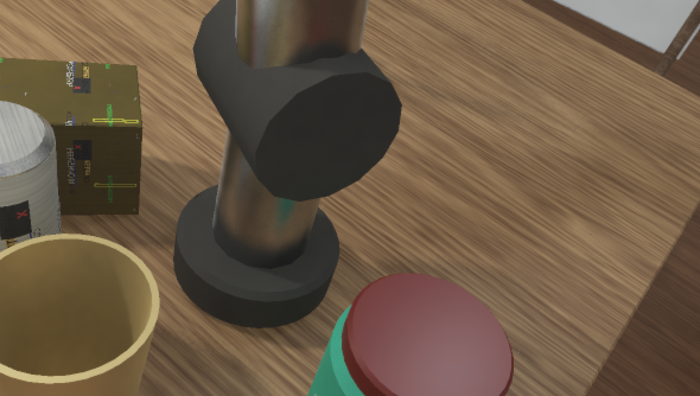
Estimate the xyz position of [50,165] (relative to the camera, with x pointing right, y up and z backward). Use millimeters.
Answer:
(-136, 15, -300)

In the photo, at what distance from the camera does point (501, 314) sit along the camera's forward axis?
47.4 centimetres

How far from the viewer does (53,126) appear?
389 mm

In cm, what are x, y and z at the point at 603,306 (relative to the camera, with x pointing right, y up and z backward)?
(19.0, -8.2, -50.7)

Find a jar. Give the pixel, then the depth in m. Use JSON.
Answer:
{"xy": [402, 393], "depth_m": 0.278}

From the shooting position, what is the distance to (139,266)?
0.945 ft

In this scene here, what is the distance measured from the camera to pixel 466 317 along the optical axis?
318 millimetres

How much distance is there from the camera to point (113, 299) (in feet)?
1.01

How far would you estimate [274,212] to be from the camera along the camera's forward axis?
373 mm

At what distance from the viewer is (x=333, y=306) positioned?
44.1 centimetres

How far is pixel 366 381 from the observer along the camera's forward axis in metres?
0.28

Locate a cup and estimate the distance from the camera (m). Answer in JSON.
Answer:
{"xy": [63, 332], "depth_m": 0.323}
